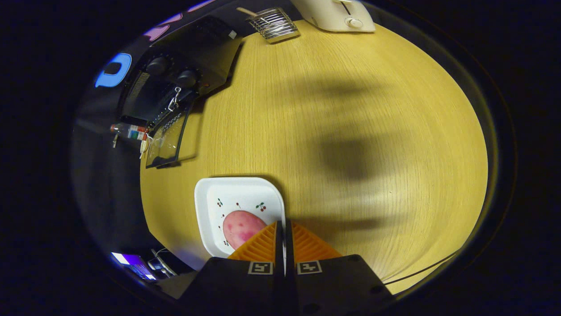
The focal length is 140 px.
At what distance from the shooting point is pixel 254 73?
20.5 cm

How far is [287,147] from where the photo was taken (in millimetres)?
166

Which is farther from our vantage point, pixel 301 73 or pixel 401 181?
pixel 301 73

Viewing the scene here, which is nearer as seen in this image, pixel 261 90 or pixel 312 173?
pixel 312 173

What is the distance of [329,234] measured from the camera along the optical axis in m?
0.134

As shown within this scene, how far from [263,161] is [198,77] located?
0.205 meters

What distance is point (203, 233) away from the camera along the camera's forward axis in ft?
0.592

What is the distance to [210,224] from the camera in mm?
194

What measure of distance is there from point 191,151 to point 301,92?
235 millimetres

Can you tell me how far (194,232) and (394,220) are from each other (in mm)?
366

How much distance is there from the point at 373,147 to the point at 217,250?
284mm

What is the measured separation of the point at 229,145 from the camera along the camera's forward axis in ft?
0.675

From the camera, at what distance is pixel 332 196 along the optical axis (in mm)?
139

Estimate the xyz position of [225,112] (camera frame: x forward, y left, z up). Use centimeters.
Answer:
(21.9, 9.2, 8.8)

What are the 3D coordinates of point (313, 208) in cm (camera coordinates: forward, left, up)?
(14.6, -3.5, -6.3)

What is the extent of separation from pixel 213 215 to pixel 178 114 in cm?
22.6

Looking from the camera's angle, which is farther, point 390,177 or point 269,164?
point 269,164

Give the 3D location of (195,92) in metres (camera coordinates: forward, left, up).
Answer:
(0.207, 0.161, 0.141)

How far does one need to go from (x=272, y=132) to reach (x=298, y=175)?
2.68 inches

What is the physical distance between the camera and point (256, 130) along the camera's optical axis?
0.617 feet

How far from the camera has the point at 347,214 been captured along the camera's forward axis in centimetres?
13.0
